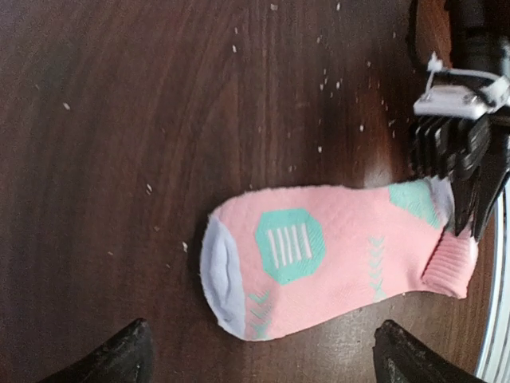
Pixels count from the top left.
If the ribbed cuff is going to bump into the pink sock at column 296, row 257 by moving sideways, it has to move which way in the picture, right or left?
left
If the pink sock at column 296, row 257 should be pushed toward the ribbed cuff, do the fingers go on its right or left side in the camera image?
left
